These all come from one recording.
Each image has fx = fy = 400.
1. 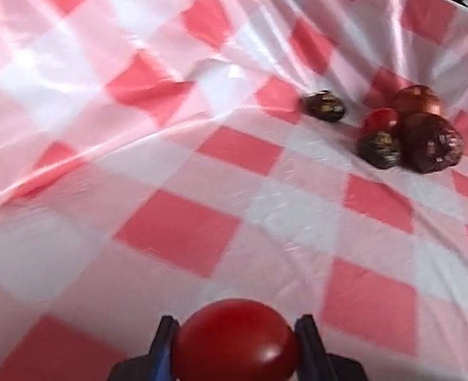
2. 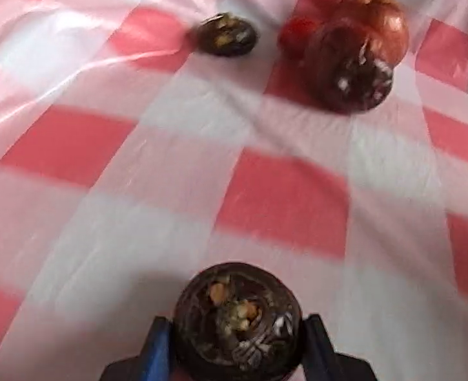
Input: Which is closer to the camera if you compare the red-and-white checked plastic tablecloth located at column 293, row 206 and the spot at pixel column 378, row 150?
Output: red-and-white checked plastic tablecloth located at column 293, row 206
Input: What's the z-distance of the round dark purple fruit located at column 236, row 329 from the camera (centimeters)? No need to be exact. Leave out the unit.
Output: 10
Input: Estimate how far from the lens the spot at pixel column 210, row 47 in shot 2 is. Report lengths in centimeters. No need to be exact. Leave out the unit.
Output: 27
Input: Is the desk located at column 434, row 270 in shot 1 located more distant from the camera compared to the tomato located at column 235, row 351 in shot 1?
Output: Yes.
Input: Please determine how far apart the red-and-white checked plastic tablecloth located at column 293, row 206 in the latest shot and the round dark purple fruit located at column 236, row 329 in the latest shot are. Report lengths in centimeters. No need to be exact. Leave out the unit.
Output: 9
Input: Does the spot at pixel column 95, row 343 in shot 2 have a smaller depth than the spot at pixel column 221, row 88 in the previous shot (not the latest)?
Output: Yes.
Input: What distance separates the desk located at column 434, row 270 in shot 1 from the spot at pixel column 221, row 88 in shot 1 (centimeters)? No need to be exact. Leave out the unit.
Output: 22
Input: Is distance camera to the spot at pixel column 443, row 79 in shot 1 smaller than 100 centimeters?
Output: Yes.
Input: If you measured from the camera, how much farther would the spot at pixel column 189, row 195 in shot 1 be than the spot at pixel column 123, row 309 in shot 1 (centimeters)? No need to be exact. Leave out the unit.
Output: 8
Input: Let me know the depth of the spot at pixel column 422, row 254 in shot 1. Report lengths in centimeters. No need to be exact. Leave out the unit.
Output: 25
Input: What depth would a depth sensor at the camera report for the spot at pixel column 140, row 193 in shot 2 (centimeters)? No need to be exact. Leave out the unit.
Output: 17
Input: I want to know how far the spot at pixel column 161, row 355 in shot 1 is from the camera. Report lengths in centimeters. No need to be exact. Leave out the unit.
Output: 10
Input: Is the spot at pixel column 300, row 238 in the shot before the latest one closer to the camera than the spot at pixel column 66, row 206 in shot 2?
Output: No.
